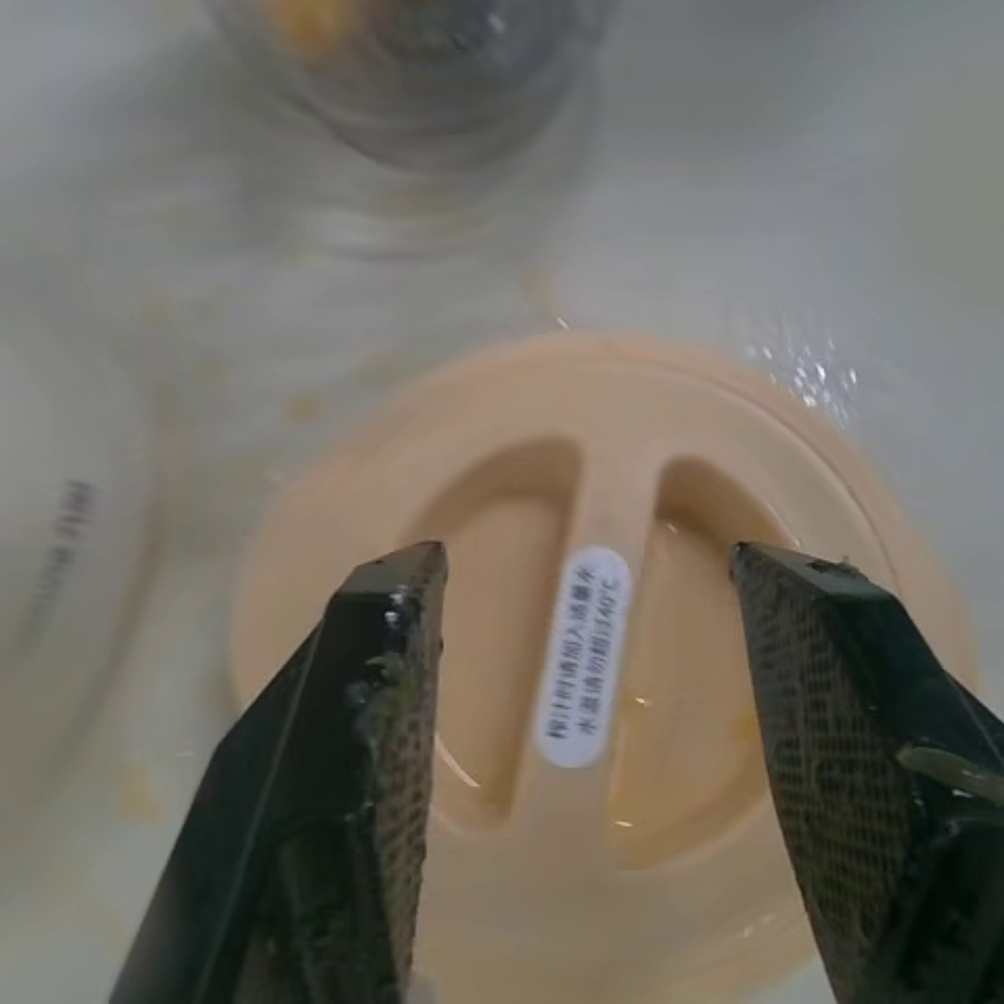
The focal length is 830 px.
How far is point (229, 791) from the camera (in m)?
0.062
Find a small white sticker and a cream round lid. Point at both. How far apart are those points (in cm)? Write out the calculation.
Small white sticker: pixel (586, 643), depth ~ 13.7 cm
Cream round lid: pixel (586, 471), depth ~ 14.8 cm
Offset in the image plane ~ 2.9 cm
Depth offset = 14.8 - 13.7 = 1.1 cm
Straight-line distance = sqrt(offset in the image plane**2 + depth offset**2) = sqrt(2.9**2 + 1.1**2) = 3.1 cm
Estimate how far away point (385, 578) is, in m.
0.085
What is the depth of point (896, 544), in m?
0.147
